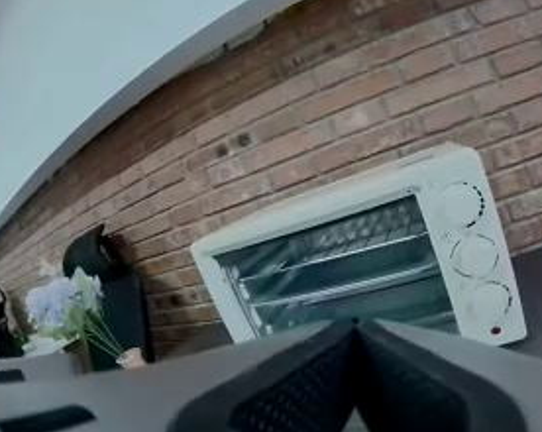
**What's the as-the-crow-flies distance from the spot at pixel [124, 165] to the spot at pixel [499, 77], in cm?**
~106.1 cm

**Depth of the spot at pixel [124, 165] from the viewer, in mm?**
~953 mm

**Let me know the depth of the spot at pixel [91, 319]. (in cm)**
~50.3 cm

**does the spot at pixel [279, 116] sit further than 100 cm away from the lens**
no

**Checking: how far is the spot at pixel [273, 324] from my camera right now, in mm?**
~520 mm

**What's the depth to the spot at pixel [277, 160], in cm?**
~69.2 cm

